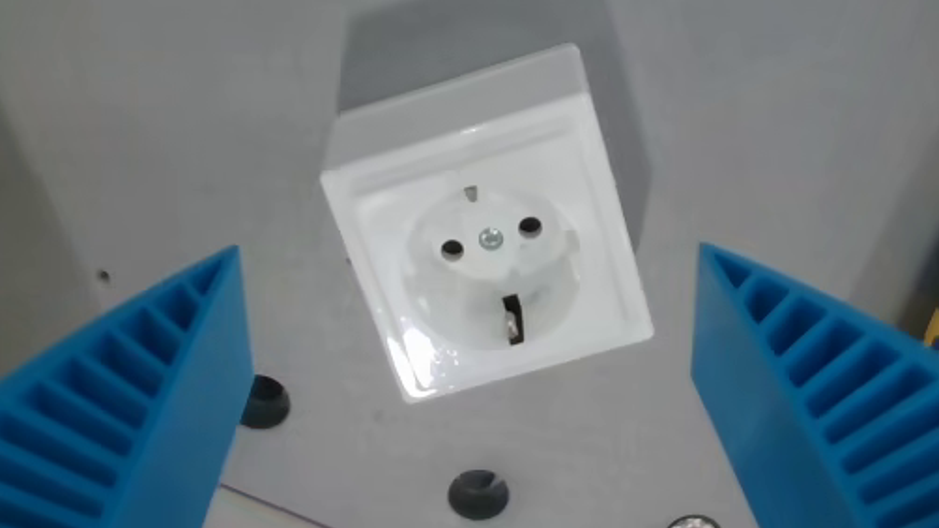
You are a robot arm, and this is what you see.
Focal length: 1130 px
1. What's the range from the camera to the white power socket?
In camera coordinates, the white power socket has a depth of 26.2cm.
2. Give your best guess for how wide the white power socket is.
To fit around the white power socket, the fingers should spread 6.2cm.
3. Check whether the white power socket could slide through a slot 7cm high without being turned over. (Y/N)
Y
